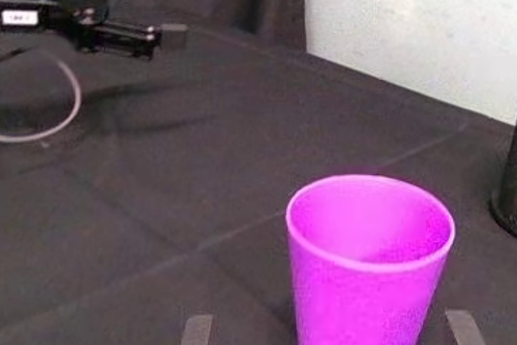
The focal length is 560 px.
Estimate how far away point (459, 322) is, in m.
0.15
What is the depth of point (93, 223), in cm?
34.5
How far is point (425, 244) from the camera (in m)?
0.23
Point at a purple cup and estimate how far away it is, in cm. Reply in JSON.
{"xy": [369, 235], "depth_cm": 24.4}
